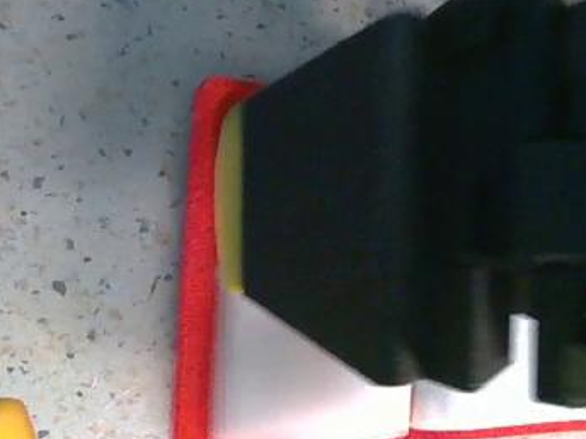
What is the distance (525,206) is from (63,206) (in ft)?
0.440

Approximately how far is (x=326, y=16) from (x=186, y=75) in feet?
0.151

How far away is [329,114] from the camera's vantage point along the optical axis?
11.0 centimetres

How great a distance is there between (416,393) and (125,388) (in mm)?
88

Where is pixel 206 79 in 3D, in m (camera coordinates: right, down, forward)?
(-0.024, -0.040, 0.191)

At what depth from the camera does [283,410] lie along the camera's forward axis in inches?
7.59

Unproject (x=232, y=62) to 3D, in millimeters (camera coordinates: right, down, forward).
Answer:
(-17, -46, 193)

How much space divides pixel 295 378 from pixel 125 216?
2.61 inches

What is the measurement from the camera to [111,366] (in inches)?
7.50

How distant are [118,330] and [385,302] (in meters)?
0.108

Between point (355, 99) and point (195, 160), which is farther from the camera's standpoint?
point (195, 160)

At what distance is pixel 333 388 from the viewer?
0.643 feet

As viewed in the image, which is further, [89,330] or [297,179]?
[89,330]

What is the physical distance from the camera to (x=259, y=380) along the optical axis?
0.624 feet

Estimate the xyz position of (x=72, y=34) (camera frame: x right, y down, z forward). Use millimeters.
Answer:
(-59, -50, 182)

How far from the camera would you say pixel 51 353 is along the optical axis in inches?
7.34

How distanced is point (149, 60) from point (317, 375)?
0.102 m

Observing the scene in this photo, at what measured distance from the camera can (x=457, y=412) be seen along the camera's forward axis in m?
0.214

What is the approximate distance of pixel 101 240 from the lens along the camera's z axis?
0.188m

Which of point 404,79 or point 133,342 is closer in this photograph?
point 404,79

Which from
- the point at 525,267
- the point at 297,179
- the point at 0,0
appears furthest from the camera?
the point at 0,0

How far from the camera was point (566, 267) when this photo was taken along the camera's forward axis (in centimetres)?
8.9

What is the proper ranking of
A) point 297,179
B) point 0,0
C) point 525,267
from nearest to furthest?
point 525,267, point 297,179, point 0,0
